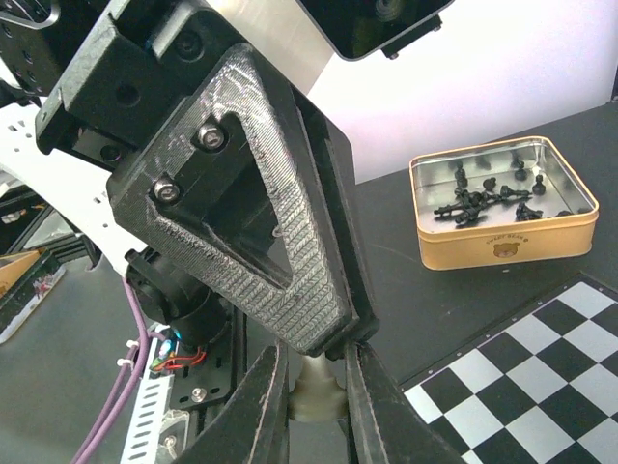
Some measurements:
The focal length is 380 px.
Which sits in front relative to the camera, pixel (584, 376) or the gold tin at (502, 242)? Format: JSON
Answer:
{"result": "pixel (584, 376)"}
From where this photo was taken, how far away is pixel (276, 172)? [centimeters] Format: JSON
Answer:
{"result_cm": 9.2}
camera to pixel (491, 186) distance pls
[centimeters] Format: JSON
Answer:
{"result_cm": 52.3}
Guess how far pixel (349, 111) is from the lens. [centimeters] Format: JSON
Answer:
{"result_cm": 65.6}
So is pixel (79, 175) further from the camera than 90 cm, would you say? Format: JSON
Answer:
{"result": false}
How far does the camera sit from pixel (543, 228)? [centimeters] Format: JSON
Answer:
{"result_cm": 39.0}
